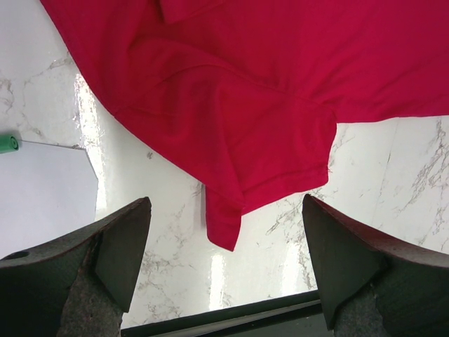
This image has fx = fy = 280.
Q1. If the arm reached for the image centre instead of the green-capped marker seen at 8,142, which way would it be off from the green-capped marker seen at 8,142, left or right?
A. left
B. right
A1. B.

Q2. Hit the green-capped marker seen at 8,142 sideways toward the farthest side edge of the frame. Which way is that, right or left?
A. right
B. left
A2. A.

